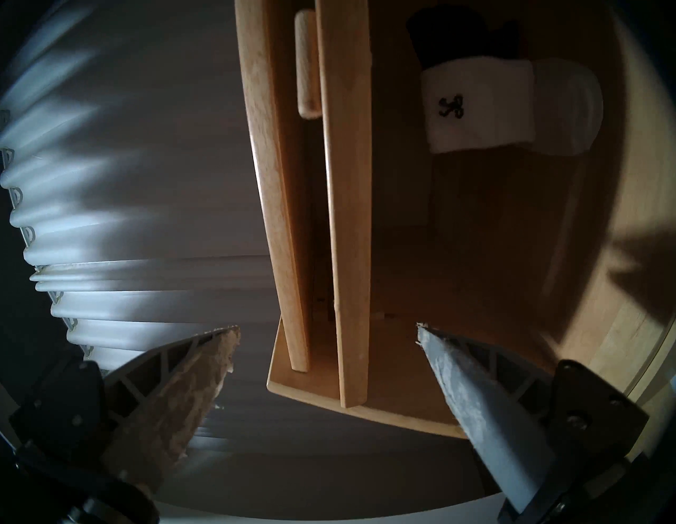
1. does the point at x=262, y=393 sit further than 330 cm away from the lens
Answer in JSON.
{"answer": false}
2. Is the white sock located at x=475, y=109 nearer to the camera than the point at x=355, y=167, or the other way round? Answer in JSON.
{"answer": "point at x=355, y=167"}
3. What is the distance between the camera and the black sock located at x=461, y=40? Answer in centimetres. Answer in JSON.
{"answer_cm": 17.2}
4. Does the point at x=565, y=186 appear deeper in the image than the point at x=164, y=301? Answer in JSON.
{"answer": false}
